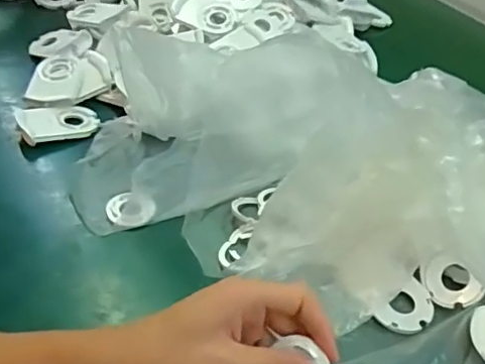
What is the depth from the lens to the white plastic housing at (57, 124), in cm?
61.2
